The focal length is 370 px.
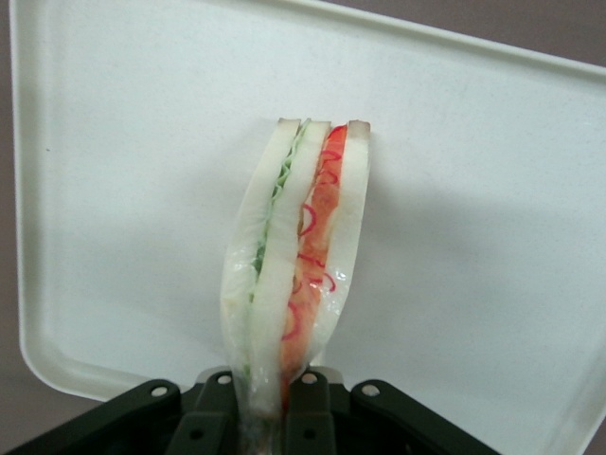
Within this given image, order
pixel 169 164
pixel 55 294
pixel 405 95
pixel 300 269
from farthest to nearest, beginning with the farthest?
pixel 55 294 > pixel 169 164 > pixel 405 95 > pixel 300 269

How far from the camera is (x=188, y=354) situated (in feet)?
0.82

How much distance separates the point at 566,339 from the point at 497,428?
0.08 m

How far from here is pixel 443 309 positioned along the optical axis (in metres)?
0.23

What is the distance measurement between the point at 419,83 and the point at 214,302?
17.6cm

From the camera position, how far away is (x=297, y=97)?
0.20m

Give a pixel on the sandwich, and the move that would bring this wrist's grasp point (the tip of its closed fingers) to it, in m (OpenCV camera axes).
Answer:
(294, 256), offset (0.008, -0.043, -0.015)

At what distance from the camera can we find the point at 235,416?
10.3 cm

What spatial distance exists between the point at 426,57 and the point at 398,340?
165 mm

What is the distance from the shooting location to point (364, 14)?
0.18 meters

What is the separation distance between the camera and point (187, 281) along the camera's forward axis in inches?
9.17

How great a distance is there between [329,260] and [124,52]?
158 mm

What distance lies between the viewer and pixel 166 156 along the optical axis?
210mm

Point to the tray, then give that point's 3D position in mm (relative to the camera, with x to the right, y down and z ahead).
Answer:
(123,190), at (-109, -25, 218)

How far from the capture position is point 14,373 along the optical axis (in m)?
0.27

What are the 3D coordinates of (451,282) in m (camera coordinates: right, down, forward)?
(0.087, 0.030, 0.220)

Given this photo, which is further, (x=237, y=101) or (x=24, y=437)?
(x=24, y=437)

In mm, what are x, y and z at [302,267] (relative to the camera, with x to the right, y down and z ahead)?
(-1, 14, 146)

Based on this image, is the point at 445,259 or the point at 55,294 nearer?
the point at 445,259
